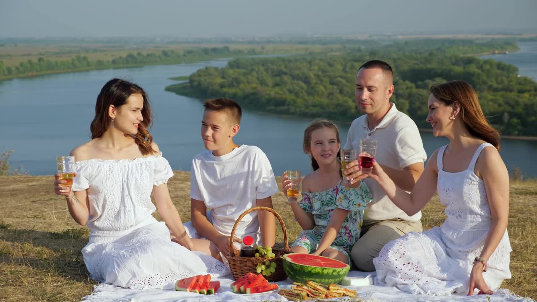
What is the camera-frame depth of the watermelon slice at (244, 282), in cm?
410.5
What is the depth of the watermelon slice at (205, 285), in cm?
408.6
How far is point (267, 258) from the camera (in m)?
4.332
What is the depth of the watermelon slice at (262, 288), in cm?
401.6
